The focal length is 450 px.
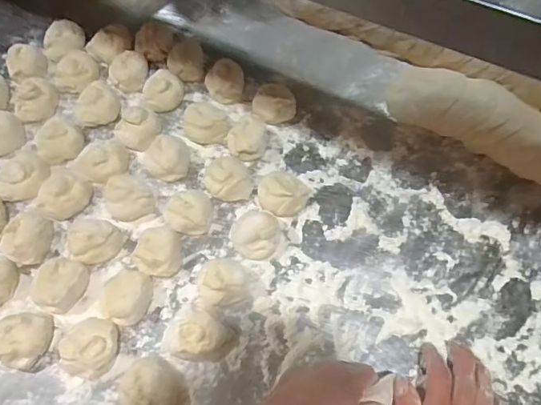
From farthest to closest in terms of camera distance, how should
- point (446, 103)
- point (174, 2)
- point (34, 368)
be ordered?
point (174, 2)
point (446, 103)
point (34, 368)

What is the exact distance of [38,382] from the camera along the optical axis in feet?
1.48

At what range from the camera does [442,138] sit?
0.54 metres

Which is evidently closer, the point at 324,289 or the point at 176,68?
the point at 324,289

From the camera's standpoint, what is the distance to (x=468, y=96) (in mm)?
538

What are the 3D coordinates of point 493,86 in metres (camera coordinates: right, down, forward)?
(0.277, -0.144, 0.551)

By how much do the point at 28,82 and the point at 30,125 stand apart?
0.05m

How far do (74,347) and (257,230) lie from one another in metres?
0.21

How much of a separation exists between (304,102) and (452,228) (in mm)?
242

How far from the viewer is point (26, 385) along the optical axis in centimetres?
45.1

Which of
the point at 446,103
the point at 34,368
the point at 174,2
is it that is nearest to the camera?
the point at 34,368

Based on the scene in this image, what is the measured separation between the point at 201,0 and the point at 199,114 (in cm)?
21.4

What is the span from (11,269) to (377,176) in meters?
0.42

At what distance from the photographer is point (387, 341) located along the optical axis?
470mm

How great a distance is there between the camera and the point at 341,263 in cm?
50.7

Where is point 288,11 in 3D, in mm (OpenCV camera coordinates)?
(27, -275, 645)

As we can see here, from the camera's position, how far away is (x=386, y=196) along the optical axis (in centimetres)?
53.4

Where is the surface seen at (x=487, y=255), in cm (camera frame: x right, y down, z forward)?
(24.8, 6.1, 50.5)

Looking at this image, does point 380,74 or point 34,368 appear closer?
point 34,368

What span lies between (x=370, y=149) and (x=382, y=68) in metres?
0.11

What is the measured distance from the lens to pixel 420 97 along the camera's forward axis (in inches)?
21.96

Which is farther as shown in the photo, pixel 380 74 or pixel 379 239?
pixel 380 74

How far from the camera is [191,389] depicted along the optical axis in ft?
1.48
